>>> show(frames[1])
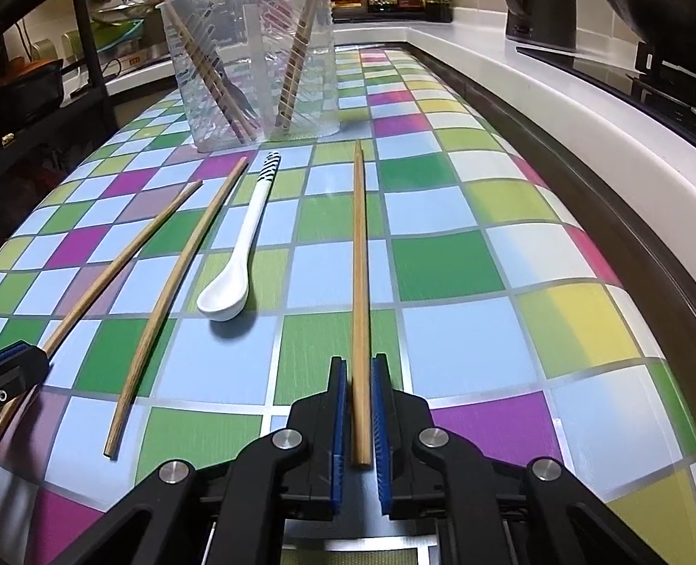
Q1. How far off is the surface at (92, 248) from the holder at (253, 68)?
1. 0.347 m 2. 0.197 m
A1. 2

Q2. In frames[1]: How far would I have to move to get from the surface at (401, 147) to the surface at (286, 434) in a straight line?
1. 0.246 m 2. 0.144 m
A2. 1

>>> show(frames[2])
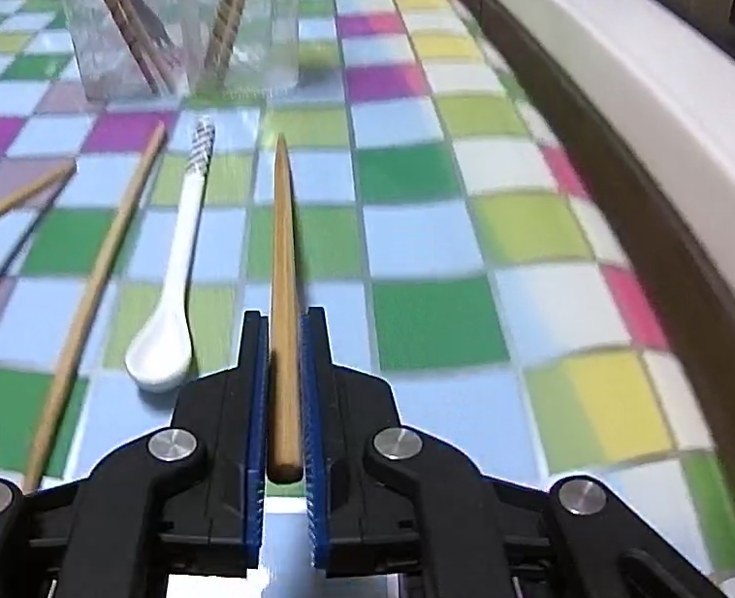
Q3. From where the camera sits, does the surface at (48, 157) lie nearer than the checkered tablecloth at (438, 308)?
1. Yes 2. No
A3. 2

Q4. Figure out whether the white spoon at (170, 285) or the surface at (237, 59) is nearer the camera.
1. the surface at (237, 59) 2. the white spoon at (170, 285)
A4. 2

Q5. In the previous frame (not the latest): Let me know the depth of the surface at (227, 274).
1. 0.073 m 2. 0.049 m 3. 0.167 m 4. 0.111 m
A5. 3

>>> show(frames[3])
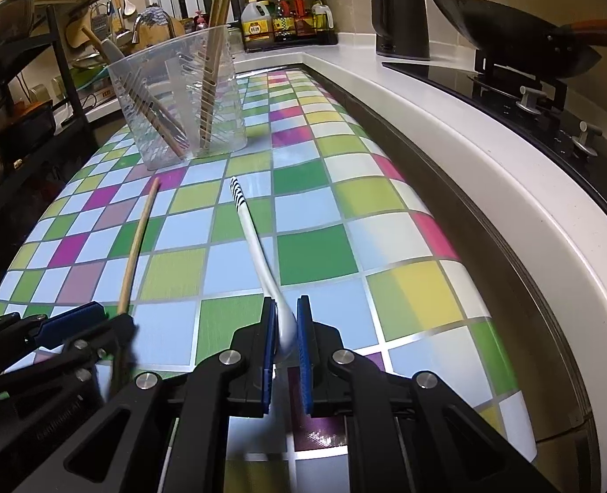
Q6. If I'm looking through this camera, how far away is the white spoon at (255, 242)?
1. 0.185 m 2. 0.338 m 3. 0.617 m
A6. 1

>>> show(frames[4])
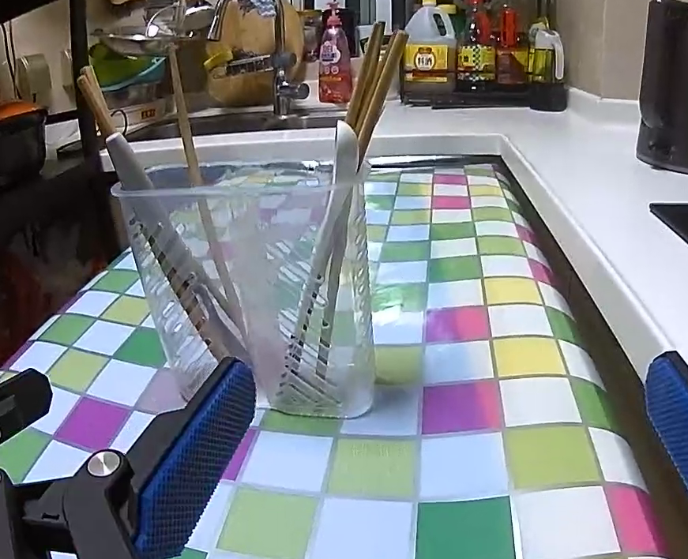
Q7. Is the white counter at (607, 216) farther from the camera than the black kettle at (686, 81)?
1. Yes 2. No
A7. 2

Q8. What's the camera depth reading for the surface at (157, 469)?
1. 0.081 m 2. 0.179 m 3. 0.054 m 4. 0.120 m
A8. 1

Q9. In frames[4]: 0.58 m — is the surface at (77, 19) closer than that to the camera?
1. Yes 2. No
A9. 2

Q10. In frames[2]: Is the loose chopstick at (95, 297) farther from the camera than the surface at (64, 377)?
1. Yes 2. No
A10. 1

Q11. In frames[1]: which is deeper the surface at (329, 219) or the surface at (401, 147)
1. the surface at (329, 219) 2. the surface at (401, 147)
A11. 2

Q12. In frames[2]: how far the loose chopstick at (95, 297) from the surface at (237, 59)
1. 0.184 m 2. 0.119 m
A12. 1

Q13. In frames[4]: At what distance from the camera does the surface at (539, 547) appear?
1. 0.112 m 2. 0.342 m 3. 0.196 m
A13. 3

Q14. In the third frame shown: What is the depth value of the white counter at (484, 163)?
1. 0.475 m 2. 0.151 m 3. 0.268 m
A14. 2

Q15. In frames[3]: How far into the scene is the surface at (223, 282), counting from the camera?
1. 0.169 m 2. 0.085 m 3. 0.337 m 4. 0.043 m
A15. 1

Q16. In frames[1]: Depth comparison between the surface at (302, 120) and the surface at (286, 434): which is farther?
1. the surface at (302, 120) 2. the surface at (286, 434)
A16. 1

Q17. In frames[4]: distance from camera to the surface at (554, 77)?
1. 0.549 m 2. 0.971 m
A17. 2

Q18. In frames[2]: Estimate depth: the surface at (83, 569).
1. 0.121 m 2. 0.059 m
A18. 2

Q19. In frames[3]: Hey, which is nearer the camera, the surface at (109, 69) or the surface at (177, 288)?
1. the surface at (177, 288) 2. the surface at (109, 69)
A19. 1

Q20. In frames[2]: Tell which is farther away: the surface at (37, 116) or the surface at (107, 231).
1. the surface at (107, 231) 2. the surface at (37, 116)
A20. 2

